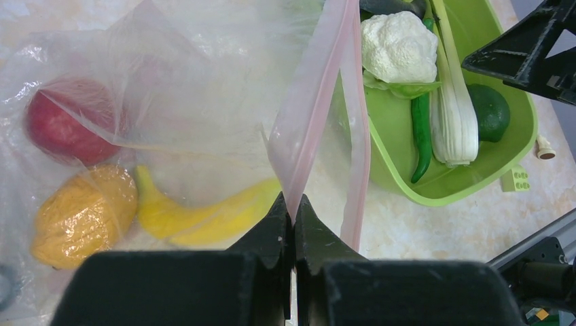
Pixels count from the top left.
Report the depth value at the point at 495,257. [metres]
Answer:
roughly 0.439 metres
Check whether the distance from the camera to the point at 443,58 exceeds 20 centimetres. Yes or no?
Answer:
yes
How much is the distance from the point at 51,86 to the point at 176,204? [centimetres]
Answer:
roughly 15.6 centimetres
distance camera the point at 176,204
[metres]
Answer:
roughly 0.300 metres
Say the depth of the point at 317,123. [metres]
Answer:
roughly 0.137 metres
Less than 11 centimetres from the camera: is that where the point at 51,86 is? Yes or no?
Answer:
no
